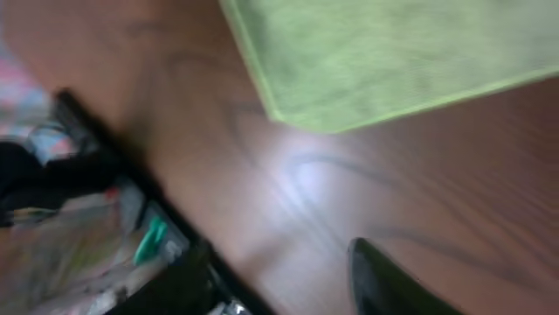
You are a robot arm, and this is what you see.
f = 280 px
Q1. At what distance from the camera does the cloth at column 394, row 52 appear? Answer in cm. Digits only.
A1. 21.7

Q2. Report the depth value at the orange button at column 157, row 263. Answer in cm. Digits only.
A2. Not in view.

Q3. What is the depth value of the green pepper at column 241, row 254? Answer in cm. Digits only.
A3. Green pepper not visible.

Q4. Would you say point column 74, row 122 or point column 397, row 213 is farther from the camera?
A4. point column 74, row 122

